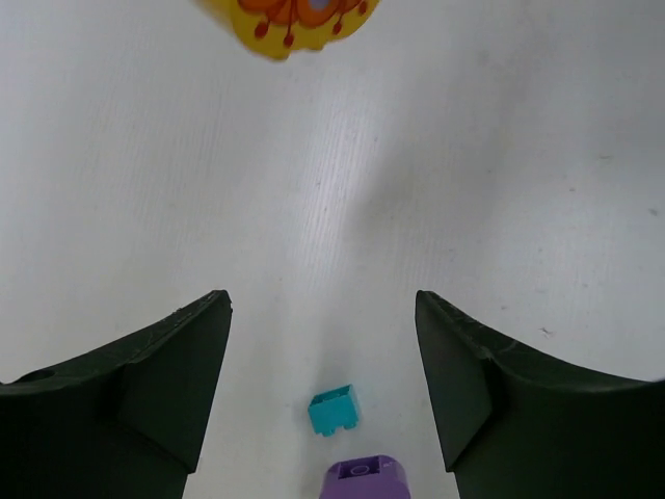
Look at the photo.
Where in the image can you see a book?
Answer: This image doesn't seem to have a book in it.
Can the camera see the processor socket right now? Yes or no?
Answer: No
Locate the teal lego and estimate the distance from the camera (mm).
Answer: x=334, y=410, 278 millimetres
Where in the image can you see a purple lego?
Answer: x=364, y=480
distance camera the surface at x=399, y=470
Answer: The depth is 290 millimetres.
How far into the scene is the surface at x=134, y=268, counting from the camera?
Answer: 332 millimetres.
